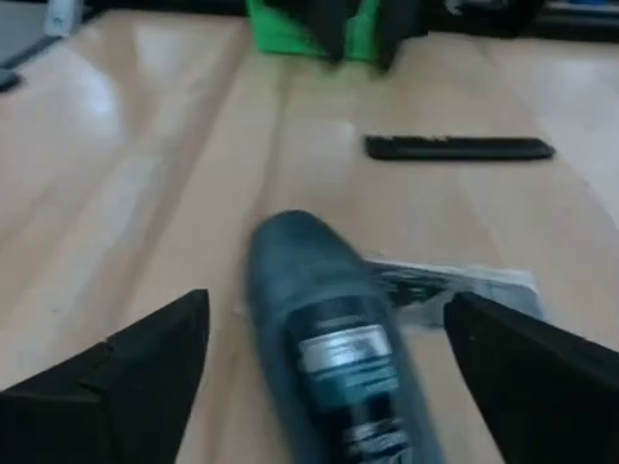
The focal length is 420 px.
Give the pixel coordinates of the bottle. x=329, y=335
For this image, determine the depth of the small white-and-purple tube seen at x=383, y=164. no small white-and-purple tube in this image
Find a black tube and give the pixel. x=458, y=148
